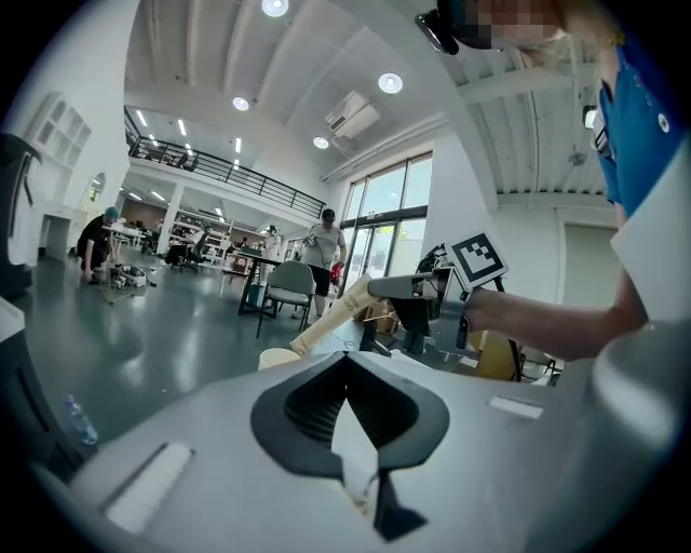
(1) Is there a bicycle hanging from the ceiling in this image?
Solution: No, there is not.
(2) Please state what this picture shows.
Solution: The picture shows a fisheye view past a gripper's dark jaws, with a person in blue at the right whose arm is beside a device bearing a black-and-white square marker, and a spacious room with tables, chairs and other people behind.
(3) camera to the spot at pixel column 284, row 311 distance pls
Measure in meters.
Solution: 2.42m
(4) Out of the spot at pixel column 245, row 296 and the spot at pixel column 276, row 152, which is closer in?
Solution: the spot at pixel column 245, row 296
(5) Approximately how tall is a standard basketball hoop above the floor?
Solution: Approximately 3.05 metres (10 feet).
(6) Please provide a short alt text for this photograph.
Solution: A wide-angle gripper view of a bright, high-ceilinged workshop with several people in it.
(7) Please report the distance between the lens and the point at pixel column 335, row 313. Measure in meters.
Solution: 0.27m
